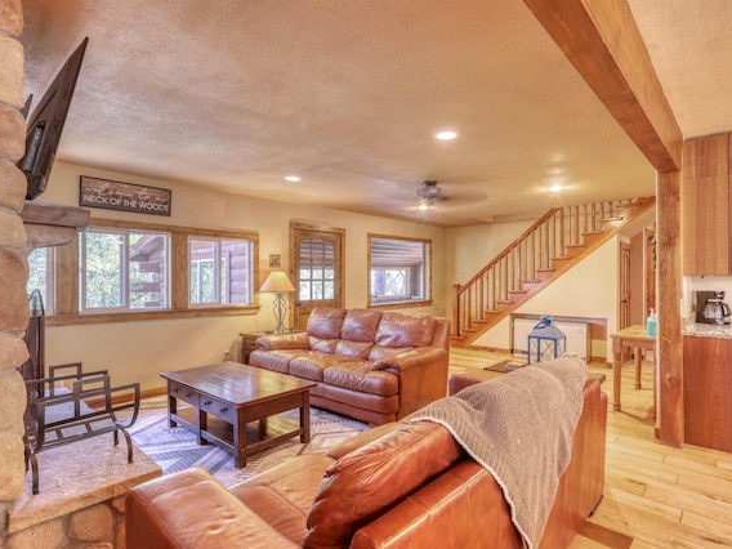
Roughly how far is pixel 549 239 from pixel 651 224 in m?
1.42

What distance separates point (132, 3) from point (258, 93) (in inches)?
32.5

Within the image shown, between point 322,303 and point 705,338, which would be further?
point 322,303

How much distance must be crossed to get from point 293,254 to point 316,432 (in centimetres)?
286

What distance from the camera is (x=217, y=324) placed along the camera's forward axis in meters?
4.99

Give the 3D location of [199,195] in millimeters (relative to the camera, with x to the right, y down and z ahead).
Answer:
(-1928, -917, 4804)

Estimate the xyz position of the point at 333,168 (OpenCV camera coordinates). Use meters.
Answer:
(-0.32, -1.03, 3.99)

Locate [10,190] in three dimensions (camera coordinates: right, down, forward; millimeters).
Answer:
(-1163, -277, 1373)

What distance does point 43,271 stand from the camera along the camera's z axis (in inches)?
150

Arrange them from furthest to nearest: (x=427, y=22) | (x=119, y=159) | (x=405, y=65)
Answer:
(x=119, y=159)
(x=405, y=65)
(x=427, y=22)

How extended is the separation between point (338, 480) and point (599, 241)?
589 centimetres

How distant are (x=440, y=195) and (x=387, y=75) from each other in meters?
2.70

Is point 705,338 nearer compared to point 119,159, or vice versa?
point 705,338

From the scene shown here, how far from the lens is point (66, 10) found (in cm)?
168

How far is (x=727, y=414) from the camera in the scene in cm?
292

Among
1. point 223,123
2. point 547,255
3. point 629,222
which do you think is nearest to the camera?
point 223,123

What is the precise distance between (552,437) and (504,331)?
5483mm

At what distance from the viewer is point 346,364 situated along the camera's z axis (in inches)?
153

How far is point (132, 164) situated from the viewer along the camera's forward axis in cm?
388

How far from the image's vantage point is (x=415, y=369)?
361 cm

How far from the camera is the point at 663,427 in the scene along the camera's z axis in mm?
3082

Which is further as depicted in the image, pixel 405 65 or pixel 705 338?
pixel 705 338

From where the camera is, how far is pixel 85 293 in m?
4.06
